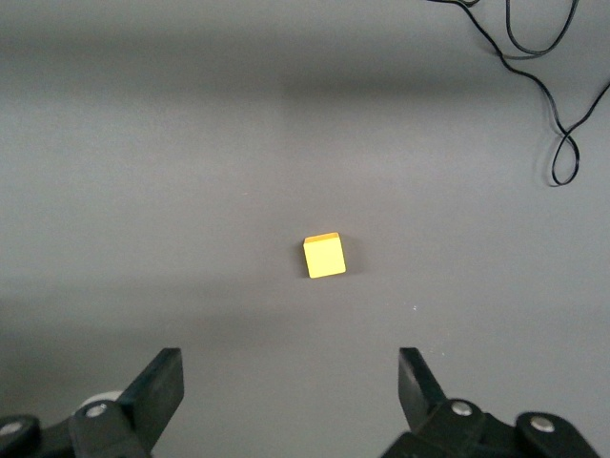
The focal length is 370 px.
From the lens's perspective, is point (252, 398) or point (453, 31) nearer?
point (453, 31)

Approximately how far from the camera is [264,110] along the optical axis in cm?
53.4

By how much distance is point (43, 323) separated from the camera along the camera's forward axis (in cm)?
58.6

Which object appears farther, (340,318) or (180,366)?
(340,318)

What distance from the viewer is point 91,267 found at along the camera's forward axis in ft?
1.875

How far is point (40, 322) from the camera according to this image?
0.586m

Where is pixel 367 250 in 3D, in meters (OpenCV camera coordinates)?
(0.090, 0.030, 0.557)

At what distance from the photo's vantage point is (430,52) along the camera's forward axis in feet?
1.701

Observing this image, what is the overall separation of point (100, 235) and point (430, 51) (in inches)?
22.03

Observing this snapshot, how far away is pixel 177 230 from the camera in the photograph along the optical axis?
22.07 inches

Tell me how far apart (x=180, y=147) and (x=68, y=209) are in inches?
7.94

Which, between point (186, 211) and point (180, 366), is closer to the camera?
point (180, 366)

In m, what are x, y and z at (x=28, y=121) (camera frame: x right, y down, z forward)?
(-0.417, -0.162, 0.545)

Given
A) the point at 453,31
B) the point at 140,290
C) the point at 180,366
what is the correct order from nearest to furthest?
1. the point at 180,366
2. the point at 453,31
3. the point at 140,290

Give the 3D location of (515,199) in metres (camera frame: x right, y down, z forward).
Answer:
(0.306, -0.045, 0.541)

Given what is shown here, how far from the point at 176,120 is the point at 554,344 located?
0.669m

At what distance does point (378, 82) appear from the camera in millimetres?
526

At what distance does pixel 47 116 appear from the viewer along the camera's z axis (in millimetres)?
544

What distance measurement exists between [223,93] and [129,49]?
0.151 metres

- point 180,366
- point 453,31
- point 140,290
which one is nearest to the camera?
point 180,366

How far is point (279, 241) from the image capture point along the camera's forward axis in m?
0.558

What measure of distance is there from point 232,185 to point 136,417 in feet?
1.496

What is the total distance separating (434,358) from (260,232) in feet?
1.099
